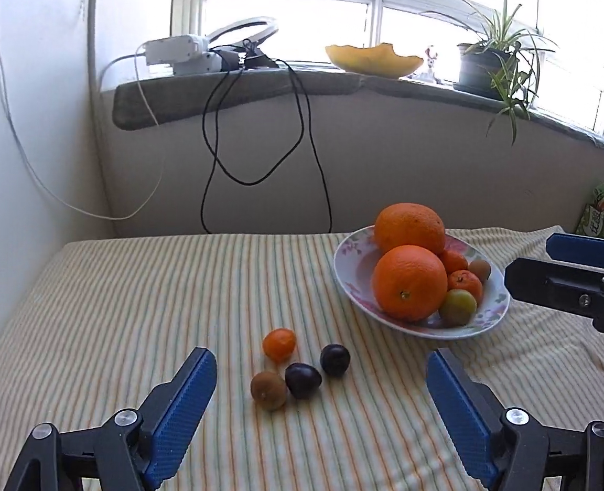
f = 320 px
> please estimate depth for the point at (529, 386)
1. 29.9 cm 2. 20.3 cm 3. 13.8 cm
2
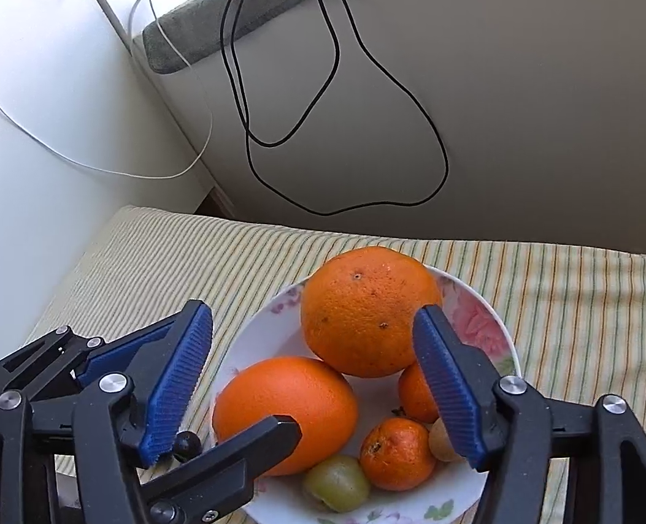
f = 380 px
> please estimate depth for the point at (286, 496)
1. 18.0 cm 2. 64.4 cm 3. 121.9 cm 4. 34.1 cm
1
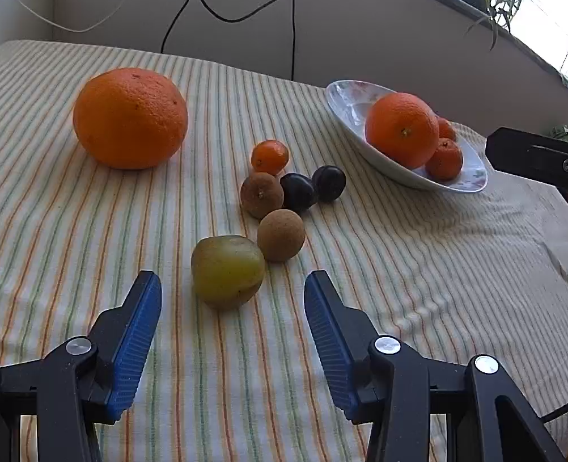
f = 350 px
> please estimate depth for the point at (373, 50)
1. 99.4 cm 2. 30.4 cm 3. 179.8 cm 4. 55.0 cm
4
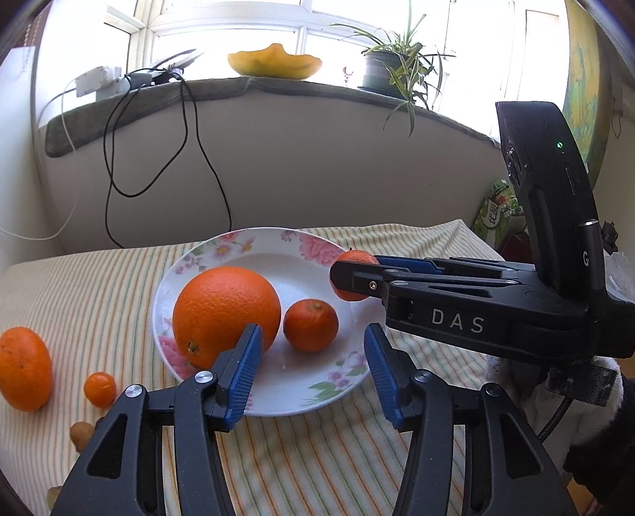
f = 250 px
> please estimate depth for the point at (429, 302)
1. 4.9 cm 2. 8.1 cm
2
